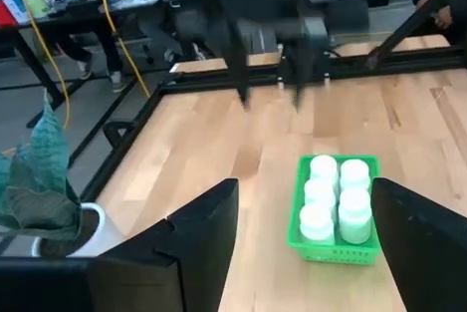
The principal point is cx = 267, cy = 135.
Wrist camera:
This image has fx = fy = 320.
Estimate the offset from the camera to the bottle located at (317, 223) in metres, expressed along x right, y down, z forward. Answer: (0.057, 0.101, 0.372)
